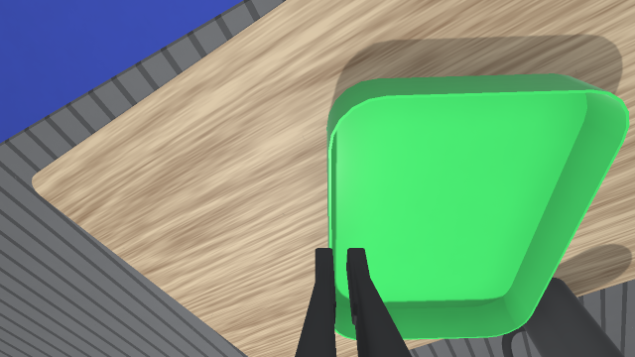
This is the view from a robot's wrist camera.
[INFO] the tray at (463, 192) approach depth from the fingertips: 15.8 cm
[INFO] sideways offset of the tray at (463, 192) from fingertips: 13.1 cm right
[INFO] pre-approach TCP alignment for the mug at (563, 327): 24.1 cm right / 19.8 cm down
